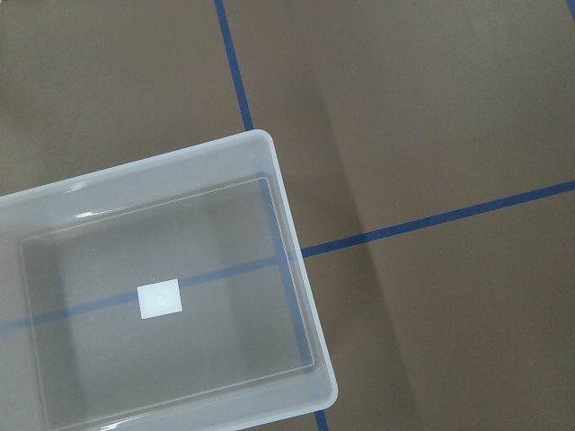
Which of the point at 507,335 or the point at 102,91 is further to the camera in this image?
the point at 102,91

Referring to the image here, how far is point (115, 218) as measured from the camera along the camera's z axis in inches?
18.50

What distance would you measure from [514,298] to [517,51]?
280 millimetres

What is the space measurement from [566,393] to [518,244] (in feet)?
0.51

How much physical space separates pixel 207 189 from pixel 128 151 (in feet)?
0.34

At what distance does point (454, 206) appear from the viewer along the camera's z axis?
45.3 cm

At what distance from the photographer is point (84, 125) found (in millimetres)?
491

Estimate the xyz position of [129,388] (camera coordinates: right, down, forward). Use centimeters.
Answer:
(-16.7, 18.0, 44.0)

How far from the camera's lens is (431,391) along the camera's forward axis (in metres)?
0.42

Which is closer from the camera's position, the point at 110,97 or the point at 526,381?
the point at 526,381

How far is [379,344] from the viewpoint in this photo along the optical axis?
1.425 ft

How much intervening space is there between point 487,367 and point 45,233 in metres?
0.50

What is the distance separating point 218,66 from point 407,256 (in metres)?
0.31

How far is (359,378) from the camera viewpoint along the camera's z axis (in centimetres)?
43.0

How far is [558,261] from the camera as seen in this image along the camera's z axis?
1.439 ft

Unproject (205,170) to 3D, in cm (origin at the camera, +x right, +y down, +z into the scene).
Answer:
(-8.3, -4.8, 42.2)

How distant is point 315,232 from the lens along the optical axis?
45.7cm

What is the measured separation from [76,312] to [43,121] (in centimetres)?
22.8

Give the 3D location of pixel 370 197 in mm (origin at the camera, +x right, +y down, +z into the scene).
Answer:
(91, -22, 460)

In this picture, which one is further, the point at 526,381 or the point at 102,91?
the point at 102,91

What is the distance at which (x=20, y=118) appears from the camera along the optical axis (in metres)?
0.50
